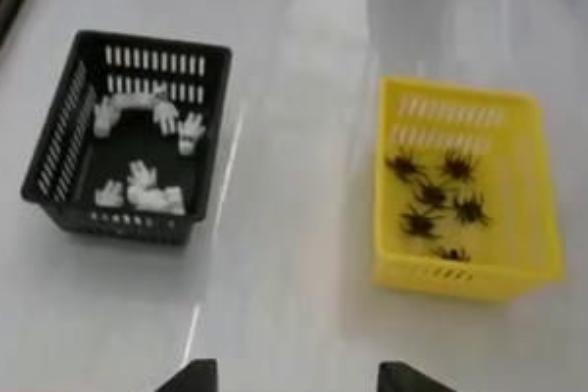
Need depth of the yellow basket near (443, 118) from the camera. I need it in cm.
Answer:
Roughly 46.5 cm
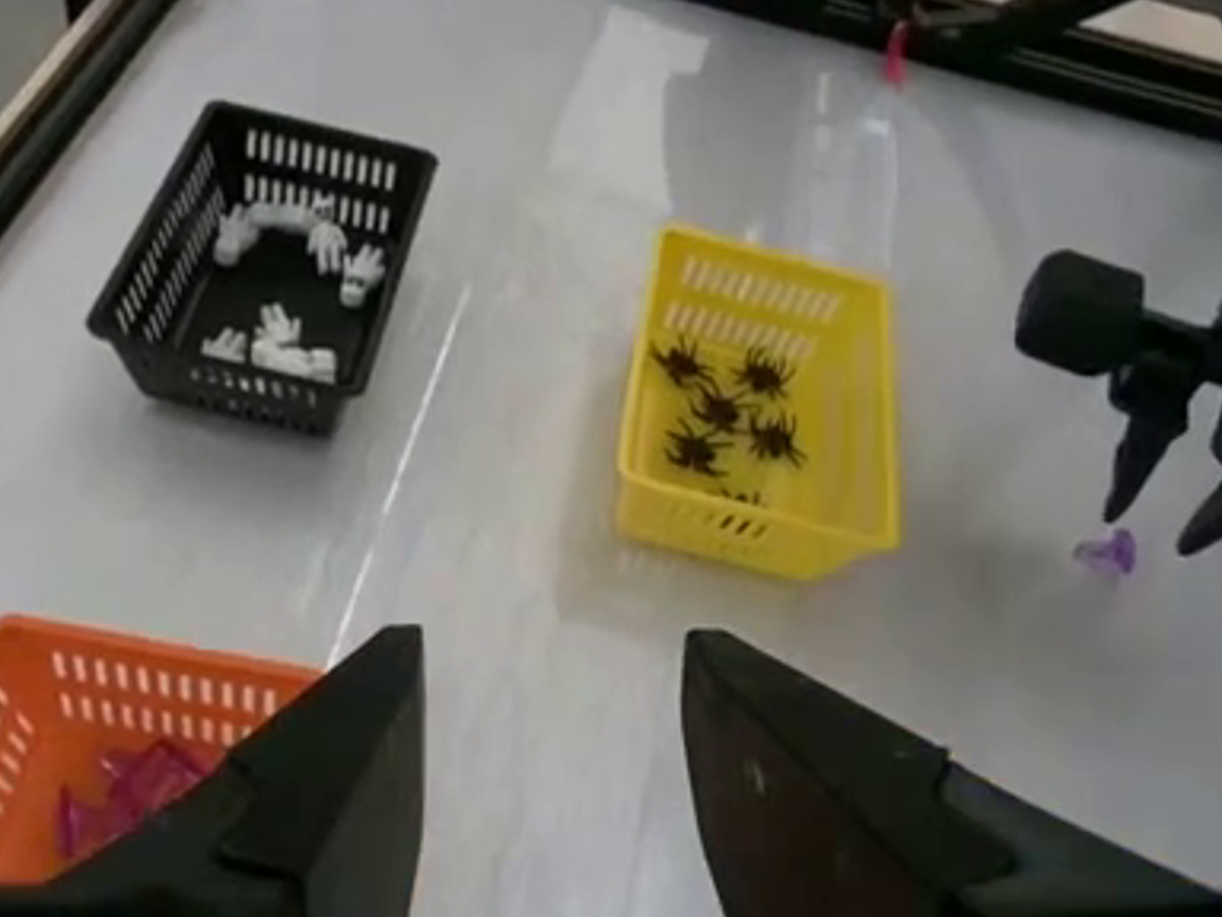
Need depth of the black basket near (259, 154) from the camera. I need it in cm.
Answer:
Roughly 49.9 cm
